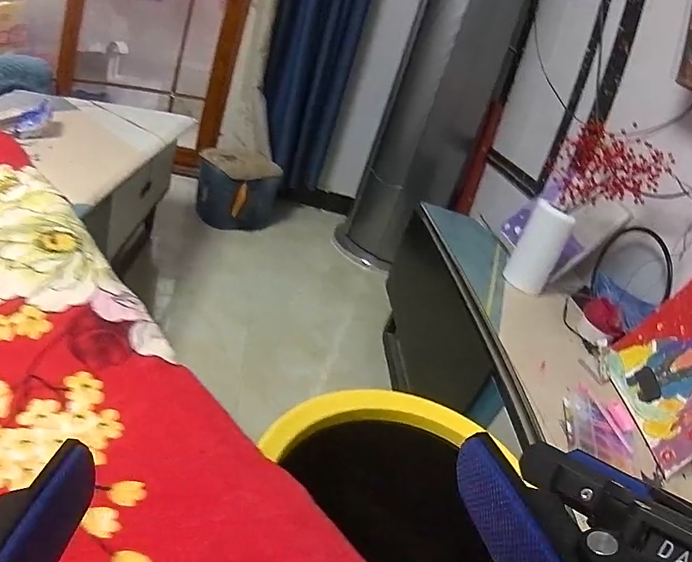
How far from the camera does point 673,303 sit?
77.1 cm

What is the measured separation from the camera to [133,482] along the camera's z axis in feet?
0.659

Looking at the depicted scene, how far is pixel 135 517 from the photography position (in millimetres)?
185

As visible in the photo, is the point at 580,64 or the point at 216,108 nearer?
the point at 580,64

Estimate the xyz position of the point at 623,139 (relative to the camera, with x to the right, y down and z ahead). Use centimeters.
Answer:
(58.5, -29.9, 82.1)

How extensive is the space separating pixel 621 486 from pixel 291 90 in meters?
1.857

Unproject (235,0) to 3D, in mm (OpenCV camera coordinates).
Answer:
(-449, -1296, 1833)

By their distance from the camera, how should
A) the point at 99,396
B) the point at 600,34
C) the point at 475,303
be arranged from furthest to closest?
the point at 600,34, the point at 475,303, the point at 99,396

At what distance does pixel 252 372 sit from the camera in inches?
45.48

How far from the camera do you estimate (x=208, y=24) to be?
1938 mm

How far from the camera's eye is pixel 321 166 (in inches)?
80.41

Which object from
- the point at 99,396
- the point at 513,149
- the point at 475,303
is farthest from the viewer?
the point at 513,149

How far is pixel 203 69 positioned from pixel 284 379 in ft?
5.366

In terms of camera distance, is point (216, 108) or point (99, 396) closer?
point (99, 396)

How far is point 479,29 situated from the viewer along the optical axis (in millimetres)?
1492

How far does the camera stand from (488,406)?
756 millimetres

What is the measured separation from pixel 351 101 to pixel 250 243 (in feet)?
2.669

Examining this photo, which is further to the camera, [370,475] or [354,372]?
[354,372]

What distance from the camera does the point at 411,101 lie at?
1.642 m

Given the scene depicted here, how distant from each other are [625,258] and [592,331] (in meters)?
0.230

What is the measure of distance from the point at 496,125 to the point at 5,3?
8.114 ft

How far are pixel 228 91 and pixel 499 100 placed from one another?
47.90 inches

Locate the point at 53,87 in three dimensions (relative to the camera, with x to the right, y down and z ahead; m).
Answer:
(-1.377, -0.996, 1.837)
